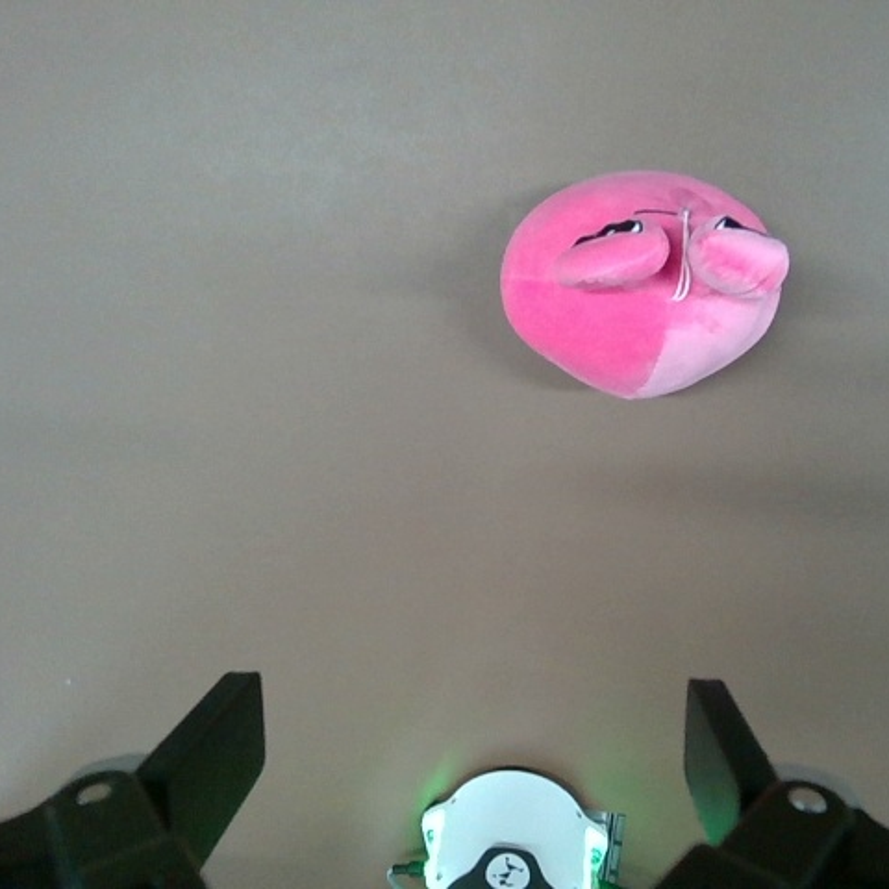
Input: Sideways move to line up with the pink toy, please. Measure in inches.
Output: For the pink toy: 3 inches to the right.
Input: wrist cam says up or down from the gripper's centerline for the pink toy?
Output: It has to go up to point at the pink toy.
